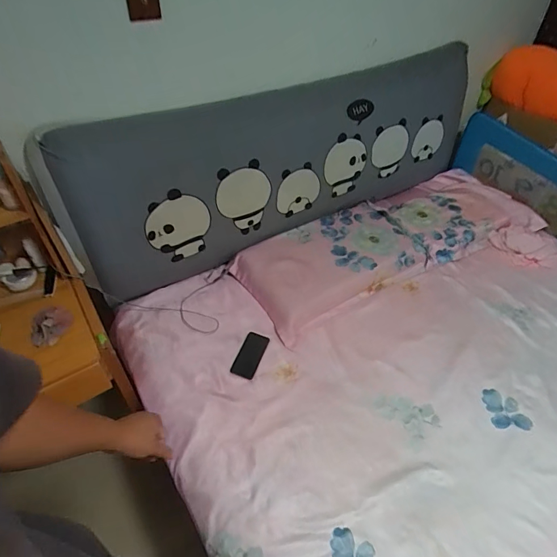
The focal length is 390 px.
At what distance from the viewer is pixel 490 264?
158.6cm

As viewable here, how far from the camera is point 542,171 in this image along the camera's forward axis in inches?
68.07

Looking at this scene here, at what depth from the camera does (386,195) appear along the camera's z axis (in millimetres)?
1782

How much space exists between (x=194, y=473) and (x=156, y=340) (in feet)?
1.511

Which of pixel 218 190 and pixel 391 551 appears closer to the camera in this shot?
pixel 391 551

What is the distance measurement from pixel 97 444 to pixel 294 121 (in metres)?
1.118

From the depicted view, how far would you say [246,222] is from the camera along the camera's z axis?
144.6 cm

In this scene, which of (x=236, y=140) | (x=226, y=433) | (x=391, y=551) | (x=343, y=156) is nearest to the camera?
(x=391, y=551)

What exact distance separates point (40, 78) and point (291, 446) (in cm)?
105.5

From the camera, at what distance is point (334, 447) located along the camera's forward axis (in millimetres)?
1057

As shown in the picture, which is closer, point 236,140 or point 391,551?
point 391,551

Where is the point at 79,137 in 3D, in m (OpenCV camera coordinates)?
(-0.521, -0.369, 1.017)

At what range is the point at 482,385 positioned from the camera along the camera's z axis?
119.1 centimetres

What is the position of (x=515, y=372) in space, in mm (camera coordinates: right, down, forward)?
(755, 299, 1234)

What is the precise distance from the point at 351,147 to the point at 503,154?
2.607ft

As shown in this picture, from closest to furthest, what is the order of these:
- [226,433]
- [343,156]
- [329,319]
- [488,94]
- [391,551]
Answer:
[391,551]
[226,433]
[329,319]
[343,156]
[488,94]

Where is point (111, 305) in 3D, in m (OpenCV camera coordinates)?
(-0.594, 0.096, 1.379)

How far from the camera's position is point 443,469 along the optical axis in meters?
1.028

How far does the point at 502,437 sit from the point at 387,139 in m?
1.173

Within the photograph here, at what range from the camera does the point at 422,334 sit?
1321mm

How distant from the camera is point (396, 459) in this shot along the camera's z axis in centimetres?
103.9

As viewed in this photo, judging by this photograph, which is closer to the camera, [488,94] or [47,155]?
[47,155]

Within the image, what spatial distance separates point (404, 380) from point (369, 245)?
0.541m
